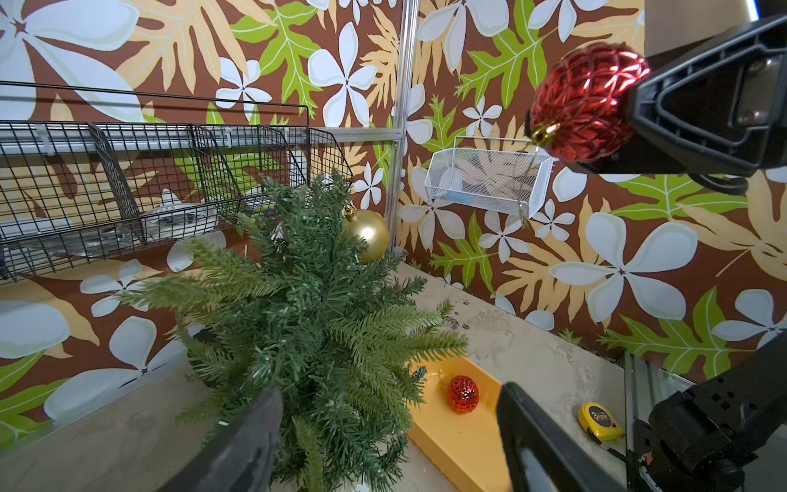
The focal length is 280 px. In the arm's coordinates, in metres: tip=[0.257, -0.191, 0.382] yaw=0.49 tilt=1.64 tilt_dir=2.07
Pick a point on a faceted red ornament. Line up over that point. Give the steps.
Faceted red ornament: pixel (463, 390)
Where the gripper would land: below the picture
Offset right in the picture ~ 0.151 m
Offset up in the picture ~ 0.280 m
Picture right, in the arm's axes = (cos(yaw), sin(yaw)) = (cos(0.49), sin(0.49)) = (0.882, 0.471)
Picture up, in the arm's axes = (-sin(yaw), cos(yaw)) = (-0.471, 0.882)
Move = offset right * picture right + offset up * picture up = 0.151 * (0.882, 0.471) + 0.280 * (-0.471, 0.882) = (0.001, 0.318) m
Goal = tip + move = (0.257, -0.191) + (0.001, 0.318) = (0.258, 0.127) m
Distance to move = sqrt(0.001**2 + 0.318**2) = 0.318 m
Lined up to begin with (within 0.02 m)? 0.318 >= 0.02, so no
